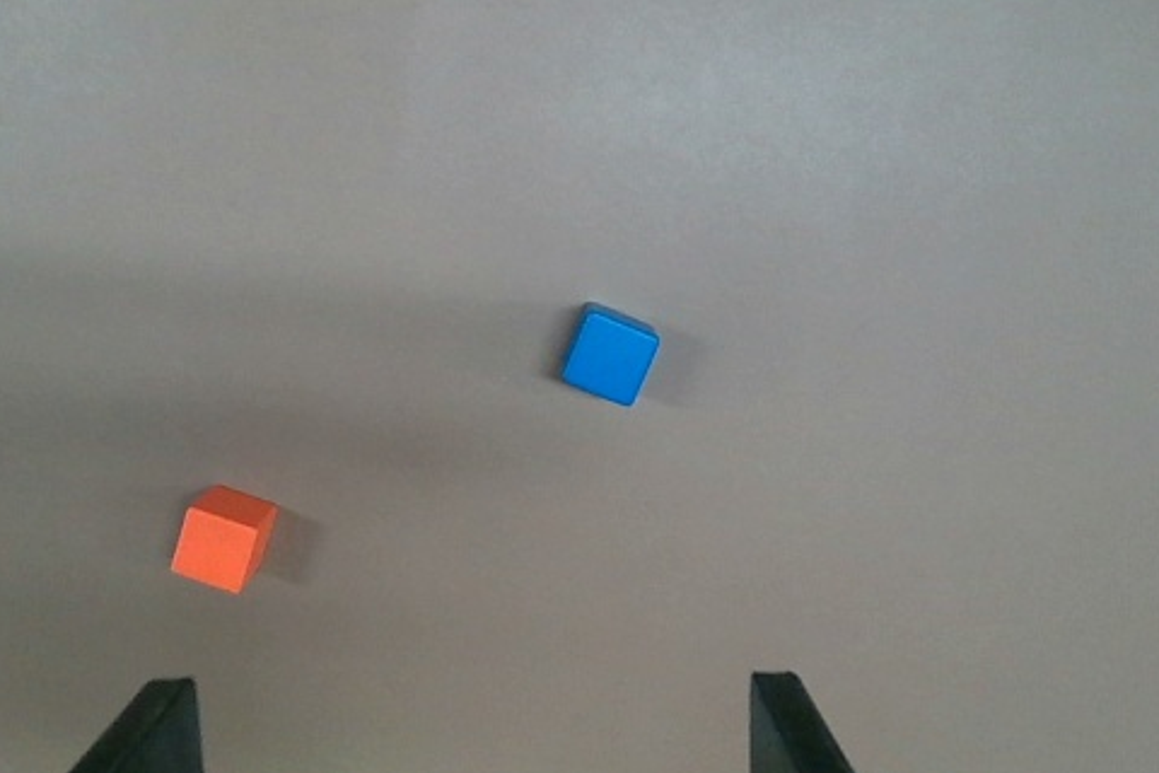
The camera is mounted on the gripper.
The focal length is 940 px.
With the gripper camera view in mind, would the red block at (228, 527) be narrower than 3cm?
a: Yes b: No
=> b
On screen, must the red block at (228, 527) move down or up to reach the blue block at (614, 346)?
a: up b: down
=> a
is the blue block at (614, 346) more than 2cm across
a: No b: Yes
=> b
